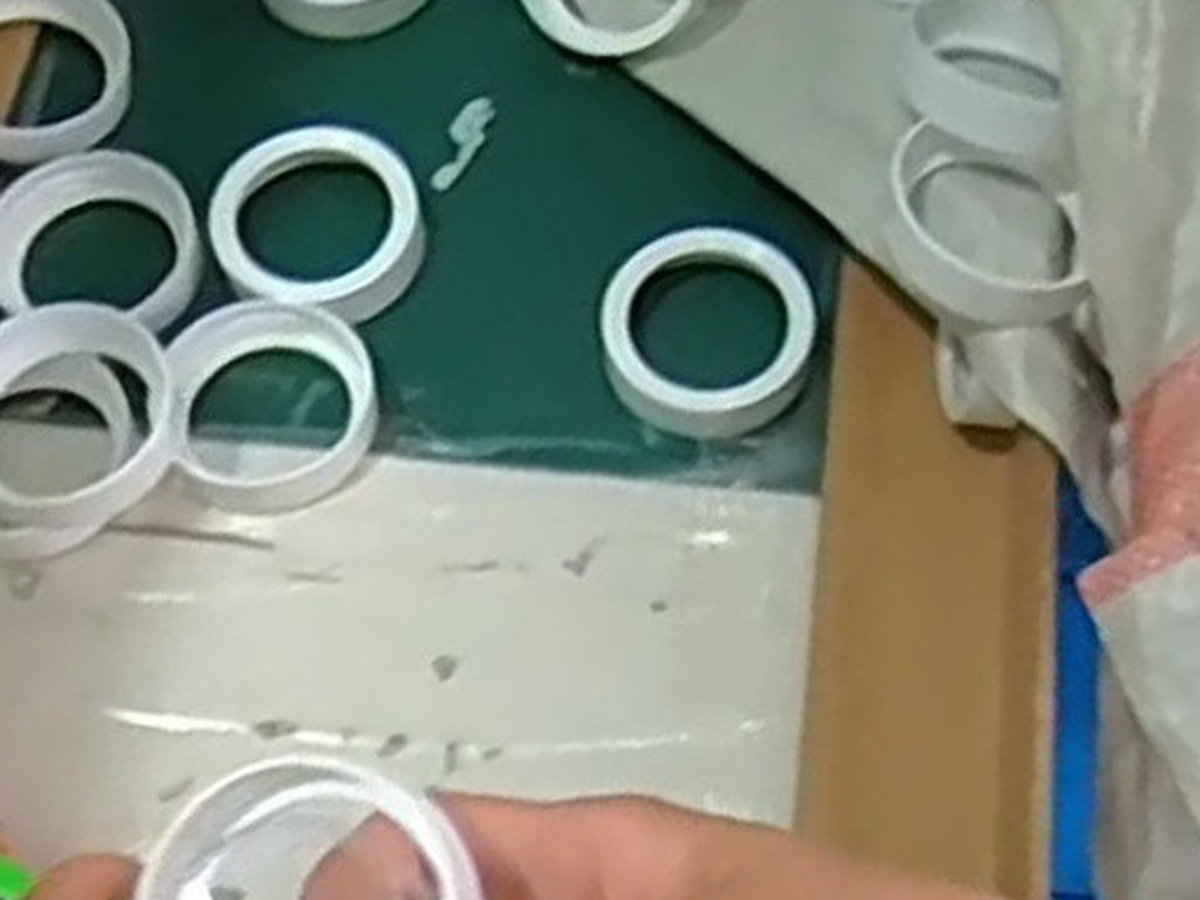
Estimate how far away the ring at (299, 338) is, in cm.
44.6
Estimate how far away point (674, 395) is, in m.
0.443
